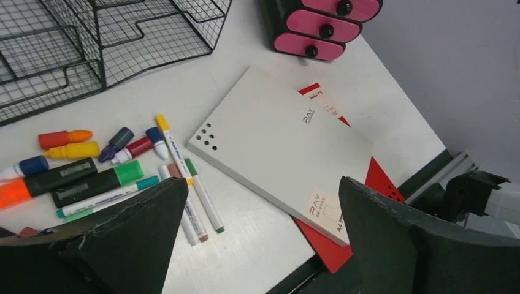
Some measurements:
Question: If the hand sits mid-frame, which side of it, right or left, has more room to spare because of the yellow cap located at (76, 150)?
Answer: Right.

Question: Does dragging the yellow cap located at (76, 150) rightward take it away from the middle of the image?
Answer: No.

